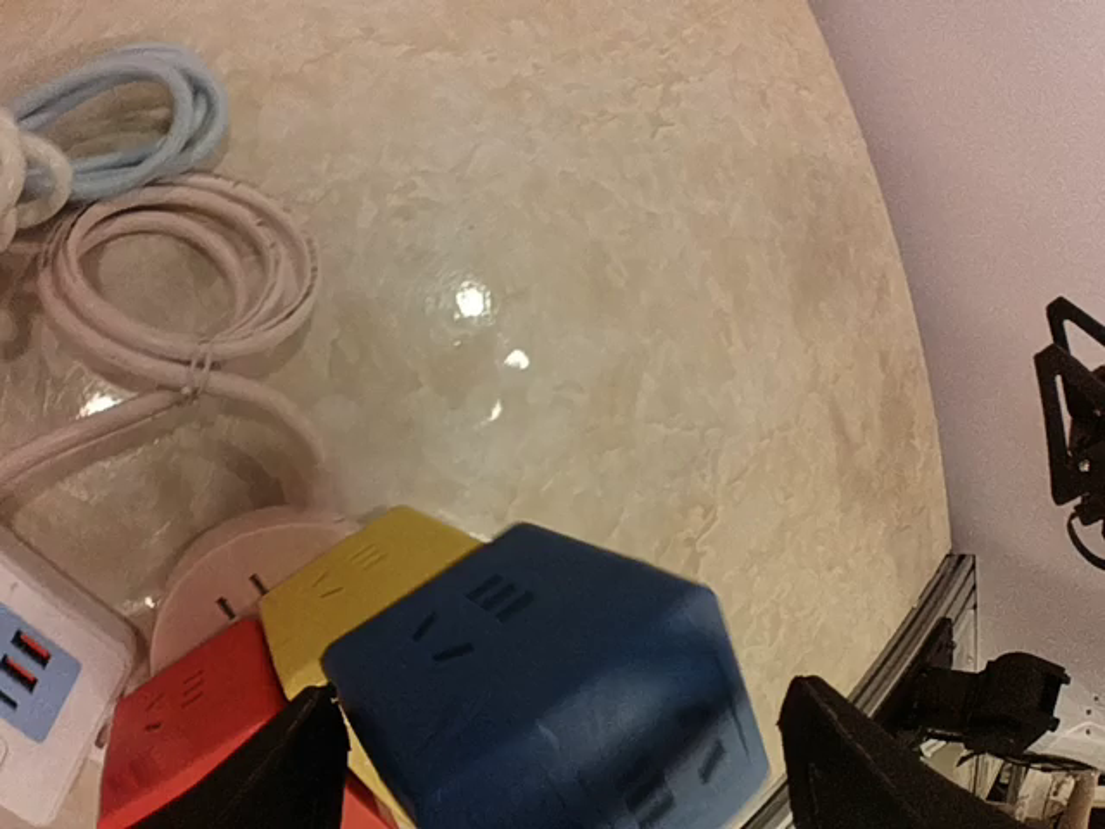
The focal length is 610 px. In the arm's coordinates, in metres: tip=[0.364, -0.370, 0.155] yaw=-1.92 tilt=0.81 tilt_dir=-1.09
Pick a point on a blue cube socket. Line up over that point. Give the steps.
Blue cube socket: pixel (570, 715)
Where the gripper would land: (561, 718)
Error right in the picture ≈ -0.002 m
Error up in the picture ≈ 0.003 m
Picture right, in the arm's axes = (cos(yaw), sin(yaw)) = (cos(-1.92), sin(-1.92)) = (-0.342, -0.940)
Picture up, in the arm's axes = (-sin(yaw), cos(yaw)) = (0.940, -0.342)
Move = error right · picture right + error up · picture up = -0.002 · (-0.342, -0.940) + 0.003 · (0.940, -0.342) = (0.004, 0.001) m
Goal = tip + move = (0.364, -0.370) + (0.004, 0.001) = (0.368, -0.369) m
Length of the move = √(0.004² + 0.001²) = 0.004 m
Lined up to begin with (within 0.02 m)? 0.004 < 0.02, so yes
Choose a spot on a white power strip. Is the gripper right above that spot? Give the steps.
White power strip: pixel (66, 648)
Where the gripper would land: (561, 718)
Error right in the picture ≈ -0.096 m
Error up in the picture ≈ -0.011 m (measured in the arm's xy plane; from this camera angle, the point appears above the landing spot)
Picture right, in the arm's axes = (cos(yaw), sin(yaw)) = (cos(-1.92), sin(-1.92)) = (-0.342, -0.940)
Picture up, in the arm's axes = (-sin(yaw), cos(yaw)) = (0.940, -0.342)
Move = error right · picture right + error up · picture up = -0.096 · (-0.342, -0.940) + (-0.011) · (0.940, -0.342) = (0.022, 0.094) m
Goal = tip + move = (0.364, -0.370) + (0.022, 0.094) = (0.386, -0.276) m
Length of the move = √(0.022² + 0.094²) = 0.097 m
Lined up (within 0.02 m)? 0.097 ≥ 0.02, so no
